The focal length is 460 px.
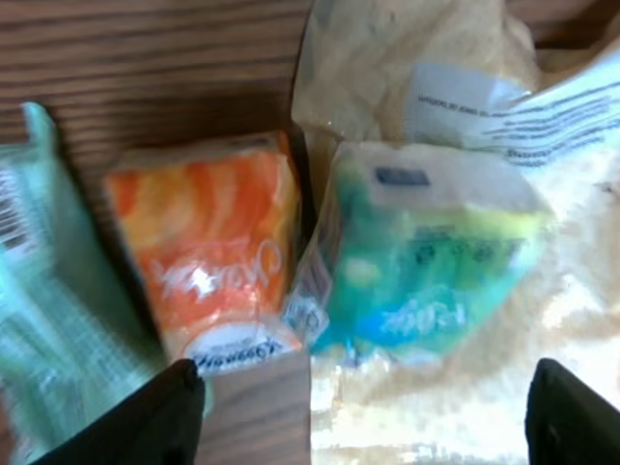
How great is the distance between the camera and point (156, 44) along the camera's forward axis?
0.14 metres

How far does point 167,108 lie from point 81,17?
0.03 metres

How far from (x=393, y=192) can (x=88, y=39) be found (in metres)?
0.10

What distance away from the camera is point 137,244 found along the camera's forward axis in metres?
0.14

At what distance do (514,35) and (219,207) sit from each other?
9.4 cm

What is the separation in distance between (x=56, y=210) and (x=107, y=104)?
0.04 meters

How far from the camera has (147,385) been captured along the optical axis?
0.08 meters

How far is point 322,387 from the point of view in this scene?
195 mm

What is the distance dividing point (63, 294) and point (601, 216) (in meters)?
0.16

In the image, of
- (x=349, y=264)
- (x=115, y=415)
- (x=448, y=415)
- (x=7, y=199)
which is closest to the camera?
(x=115, y=415)

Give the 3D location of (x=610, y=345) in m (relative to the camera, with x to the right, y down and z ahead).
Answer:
(0.101, 0.038, 0.145)

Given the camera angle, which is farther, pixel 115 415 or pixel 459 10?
pixel 459 10

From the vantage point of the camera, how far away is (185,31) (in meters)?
0.14

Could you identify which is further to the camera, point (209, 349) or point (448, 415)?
point (448, 415)

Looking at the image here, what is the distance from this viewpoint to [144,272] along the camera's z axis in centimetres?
13.9

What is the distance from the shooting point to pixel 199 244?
5.32 inches

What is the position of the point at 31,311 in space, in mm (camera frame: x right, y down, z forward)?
(-82, 23, 141)

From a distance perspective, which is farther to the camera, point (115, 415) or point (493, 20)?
point (493, 20)

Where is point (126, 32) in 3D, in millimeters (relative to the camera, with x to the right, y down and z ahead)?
(-54, -60, 139)

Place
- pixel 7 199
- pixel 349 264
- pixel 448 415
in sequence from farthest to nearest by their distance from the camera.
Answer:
pixel 448 415, pixel 7 199, pixel 349 264

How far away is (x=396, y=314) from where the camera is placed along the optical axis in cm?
10.6

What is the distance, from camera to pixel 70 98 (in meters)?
0.15

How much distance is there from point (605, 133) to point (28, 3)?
0.541 feet
